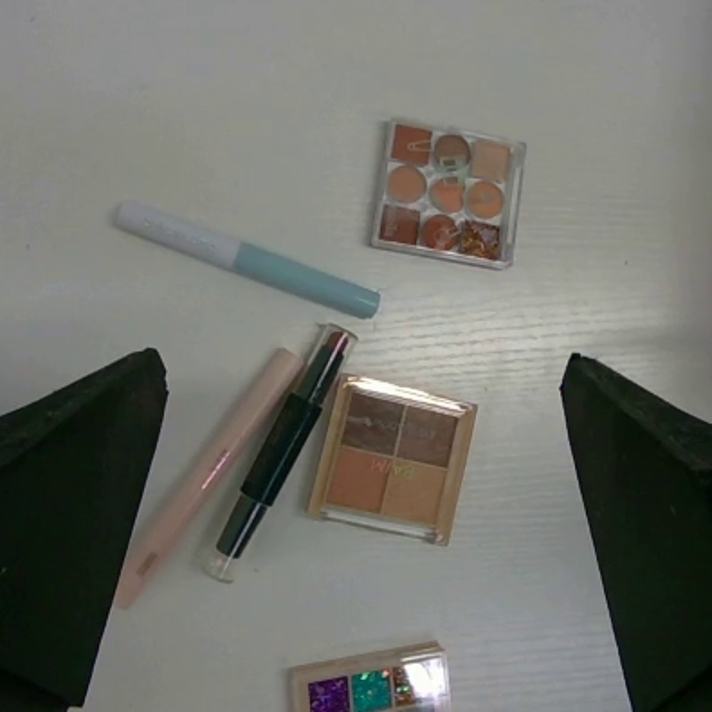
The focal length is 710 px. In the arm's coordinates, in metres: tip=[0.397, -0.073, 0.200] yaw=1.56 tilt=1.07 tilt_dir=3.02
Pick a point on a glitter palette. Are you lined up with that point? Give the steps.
Glitter palette: at (401, 676)
Spot straight below the gripper: (301, 393)
Offset right in the image: about 0.048 m
Offset up in the image: about -0.128 m
Image right, in the arm's axes = (cos(yaw), sin(yaw)) = (cos(1.56), sin(1.56)) = (0.011, 1.000)
Image up, in the arm's axes = (-sin(yaw), cos(yaw)) = (-1.000, 0.011)
Move = offset right * image right + offset up * image up = 0.048 * (0.011, 1.000) + (-0.128) * (-1.000, 0.011) = (0.129, 0.047) m
Goal = tip + move = (0.397, -0.073) + (0.129, 0.047) = (0.526, -0.026) m
Distance to move = sqrt(0.129^2 + 0.047^2) = 0.137 m
Lined up (within 0.02 m)? 0.137 >= 0.02, so no
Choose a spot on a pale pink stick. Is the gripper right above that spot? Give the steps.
Pale pink stick: at (269, 388)
Spot straight below the gripper: (301, 393)
Offset right in the image: about -0.015 m
Offset up in the image: about 0.002 m
Image right, in the arm's axes = (cos(yaw), sin(yaw)) = (cos(1.56), sin(1.56)) = (0.011, 1.000)
Image up, in the arm's axes = (-sin(yaw), cos(yaw)) = (-1.000, 0.011)
Move = offset right * image right + offset up * image up = -0.015 * (0.011, 1.000) + 0.002 * (-1.000, 0.011) = (-0.002, -0.015) m
Goal = tip + move = (0.397, -0.073) + (-0.002, -0.015) = (0.395, -0.088) m
Distance to move = sqrt((-0.002)^2 + (-0.015)^2) = 0.015 m
Lined up (within 0.02 m)? 0.015 < 0.02, so yes
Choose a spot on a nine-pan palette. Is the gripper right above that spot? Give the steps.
Nine-pan palette: at (449, 181)
Spot straight below the gripper: (301, 393)
Offset right in the image: about 0.071 m
Offset up in the image: about 0.104 m
Image right, in the arm's axes = (cos(yaw), sin(yaw)) = (cos(1.56), sin(1.56)) = (0.011, 1.000)
Image up, in the arm's axes = (-sin(yaw), cos(yaw)) = (-1.000, 0.011)
Move = offset right * image right + offset up * image up = 0.071 * (0.011, 1.000) + 0.104 * (-1.000, 0.011) = (-0.103, 0.072) m
Goal = tip + move = (0.397, -0.073) + (-0.103, 0.072) = (0.294, -0.001) m
Distance to move = sqrt((-0.103)^2 + 0.072^2) = 0.126 m
Lined up (within 0.02 m)? 0.126 >= 0.02, so no
